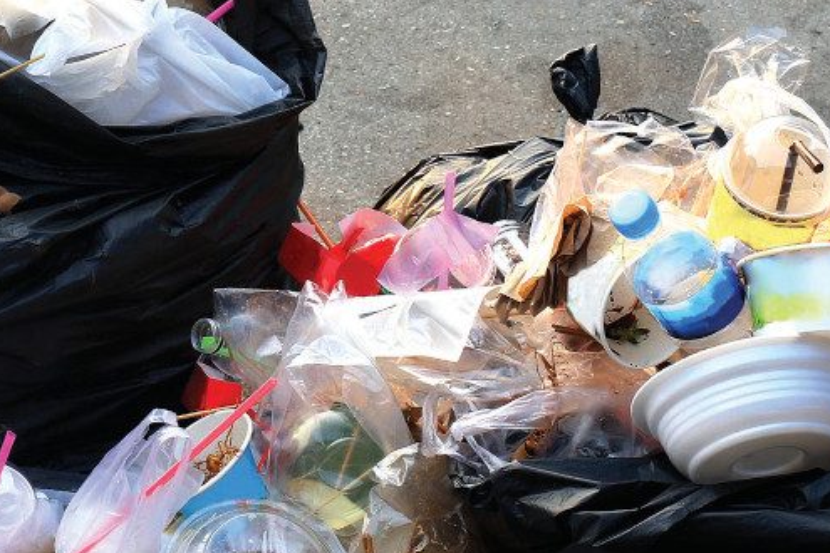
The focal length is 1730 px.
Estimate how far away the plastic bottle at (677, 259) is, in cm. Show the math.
Edges: (616, 197), (727, 329)
True size ≈ 20.4 cm
Size in pixels = sqrt((727 - 616)^2 + (329 - 197)^2) = 172 px
Distance = focal length * true size / size in pixels = 1730 * 20.4 / 172 = 205.2 cm
